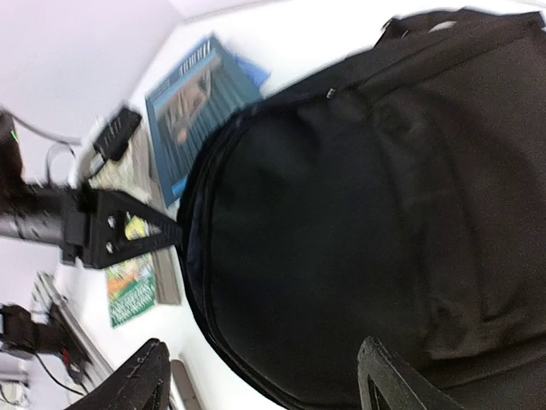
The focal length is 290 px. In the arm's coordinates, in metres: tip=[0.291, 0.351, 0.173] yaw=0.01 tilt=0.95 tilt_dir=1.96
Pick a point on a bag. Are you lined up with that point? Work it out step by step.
Bag: pixel (368, 202)
Where the gripper would land if lowered straight down: (356, 331)
Offset right in the picture ≈ 0.022 m
Offset up in the picture ≈ 0.110 m
Picture right, in the arm's axes = (cos(yaw), sin(yaw)) = (cos(0.01), sin(0.01)) = (1.000, 0.010)
Picture up, in the arm's axes = (-sin(yaw), cos(yaw)) = (-0.010, 1.000)
Move = offset right × picture right + offset up × picture up = 0.022 × (1.000, 0.010) + 0.110 × (-0.010, 1.000) = (0.021, 0.110) m
Target = tip + move = (0.291, 0.351) + (0.021, 0.110) = (0.312, 0.461) m
Distance to move = √(0.021² + 0.110²) = 0.112 m
Lined up (within 0.02 m)? 0.112 ≥ 0.02, so no
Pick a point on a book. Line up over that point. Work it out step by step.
Book: pixel (207, 87)
Where the gripper would land if lowered straight down: (356, 331)
Offset right in the picture ≈ -0.162 m
Offset up in the picture ≈ 0.319 m
Picture right, in the arm's axes = (cos(yaw), sin(yaw)) = (cos(0.01), sin(0.01)) = (1.000, 0.010)
Picture up, in the arm's axes = (-sin(yaw), cos(yaw)) = (-0.010, 1.000)
Move = offset right × picture right + offset up × picture up = -0.162 × (1.000, 0.010) + 0.319 × (-0.010, 1.000) = (-0.165, 0.317) m
Target = tip + move = (0.291, 0.351) + (-0.165, 0.317) = (0.126, 0.668) m
Distance to move = √((-0.165)² + 0.317²) = 0.357 m
Lined up to begin with (within 0.02 m)? 0.357 ≥ 0.02, so no
